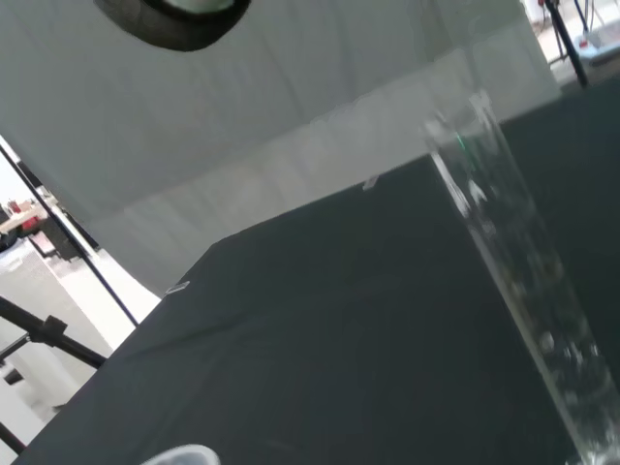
(1) How far is the spot at (437, 187) from me, looking through this camera in meters?
Solution: Approximately 0.8m
(2) How far is the spot at (130, 153) from me, looking through this camera in meters?
Solution: Approximately 2.1m
(3) How far is the spot at (98, 167) from me, looking through this camera in meters?
Solution: Approximately 2.2m
